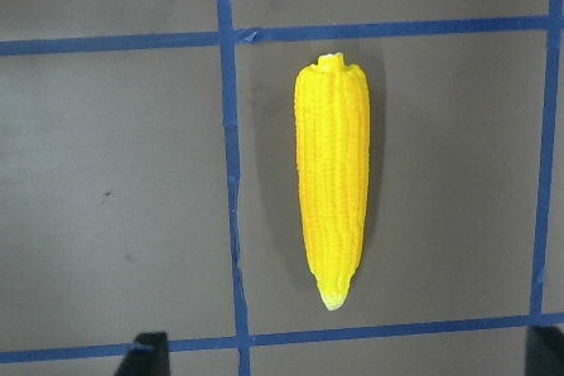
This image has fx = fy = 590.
The width across the corn works out to 0.05m.
The object referred to as the corn is roughly 0.19m long.
Along the camera's viewing axis, the corn is 0.38m out.
